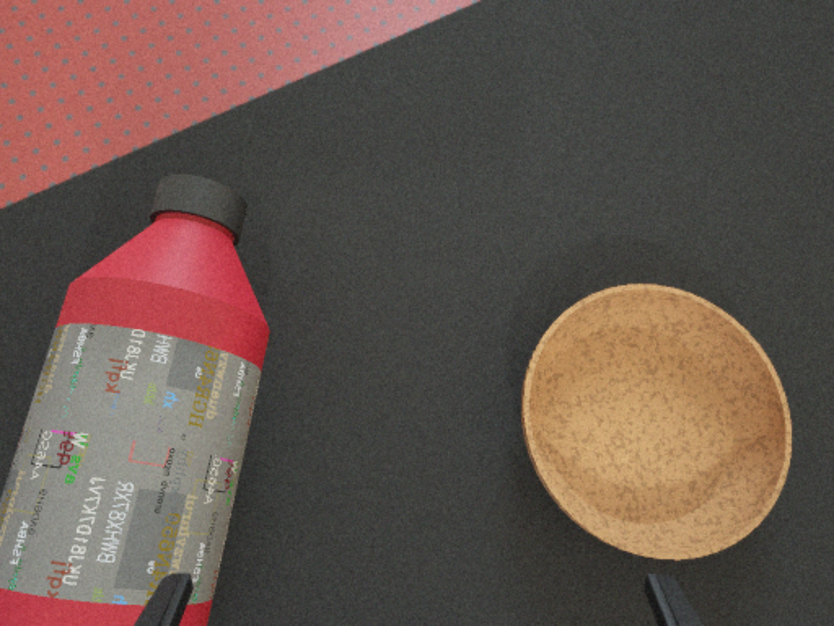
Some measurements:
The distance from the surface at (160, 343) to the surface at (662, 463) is 17.9 centimeters.
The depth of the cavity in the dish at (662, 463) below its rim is 1.9 centimeters.
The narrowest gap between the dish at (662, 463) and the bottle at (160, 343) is 8.9 centimeters.
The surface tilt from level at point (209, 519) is 67 deg.
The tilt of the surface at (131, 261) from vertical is 53 deg.
